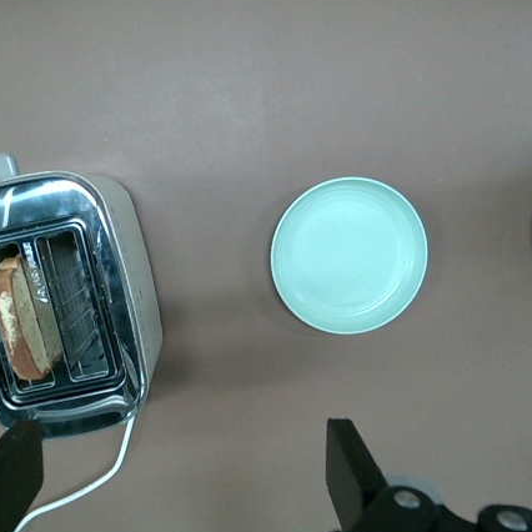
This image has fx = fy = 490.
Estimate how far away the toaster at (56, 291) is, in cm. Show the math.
True size: about 24.3 cm
Endpoints: (29, 175), (89, 431)
Apparent size = sqrt((89 - 29)^2 + (431 - 175)^2) = 263 px
Depth = focal length * true size / apparent size = 490 * 24.3 / 263 = 45.3 cm
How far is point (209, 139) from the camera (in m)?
0.604
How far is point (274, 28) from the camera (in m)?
0.588
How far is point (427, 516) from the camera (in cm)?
9.8
